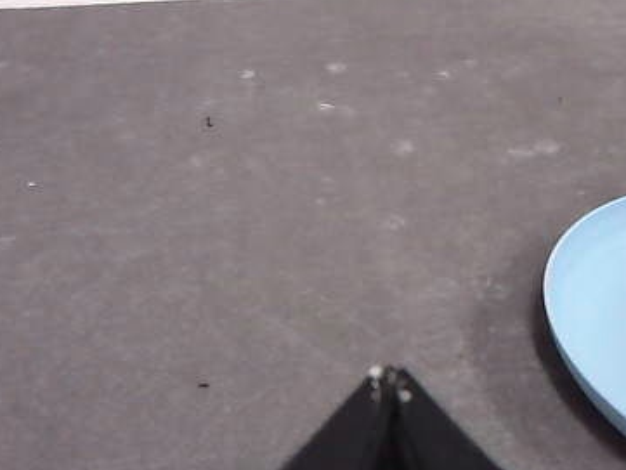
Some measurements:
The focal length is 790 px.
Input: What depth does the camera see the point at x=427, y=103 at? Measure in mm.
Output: 534 mm
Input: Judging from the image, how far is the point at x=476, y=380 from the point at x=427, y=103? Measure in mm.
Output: 275 mm
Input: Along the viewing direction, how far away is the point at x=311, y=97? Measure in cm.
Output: 55.0 cm
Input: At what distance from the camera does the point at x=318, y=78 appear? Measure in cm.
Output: 57.9 cm
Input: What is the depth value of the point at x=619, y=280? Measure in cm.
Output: 33.9 cm
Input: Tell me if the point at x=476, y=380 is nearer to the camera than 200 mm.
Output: No
